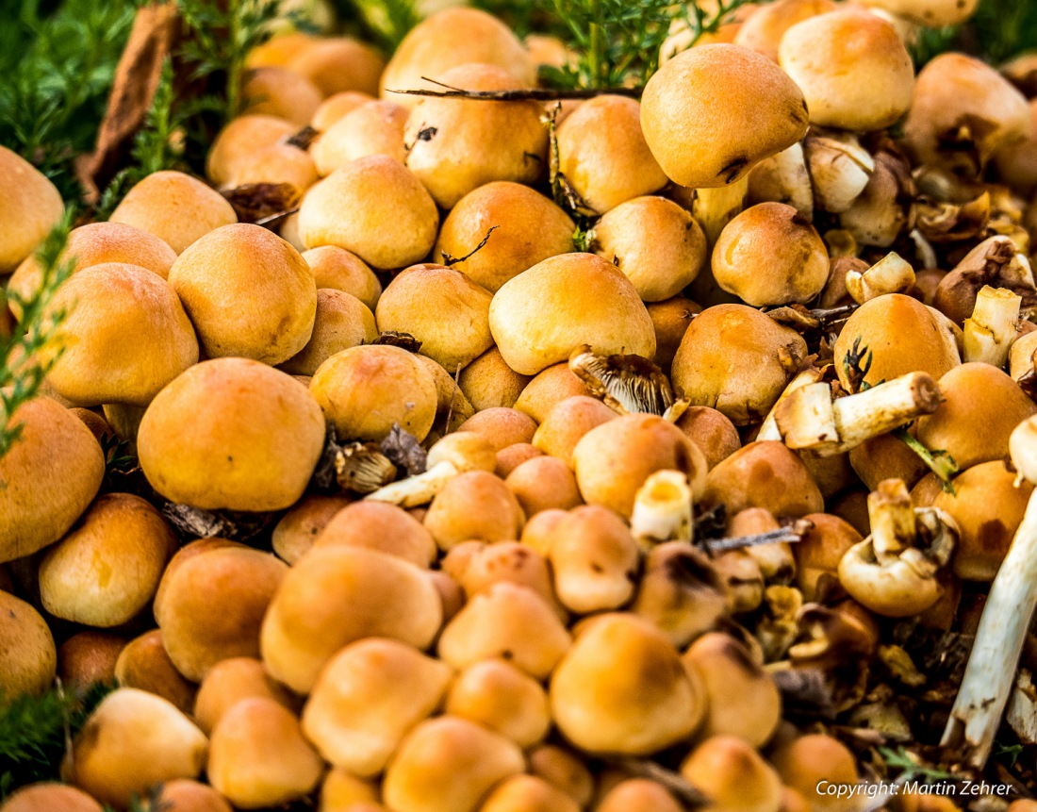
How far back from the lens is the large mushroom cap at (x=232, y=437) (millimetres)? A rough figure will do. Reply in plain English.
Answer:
Depth: 302 millimeters.
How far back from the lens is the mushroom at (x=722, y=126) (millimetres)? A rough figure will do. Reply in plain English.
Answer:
Depth: 351 millimeters.
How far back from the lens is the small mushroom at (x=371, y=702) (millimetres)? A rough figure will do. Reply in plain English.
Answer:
Depth: 260 millimeters.
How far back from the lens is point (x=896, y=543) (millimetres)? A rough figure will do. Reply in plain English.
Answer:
Depth: 304 millimeters.
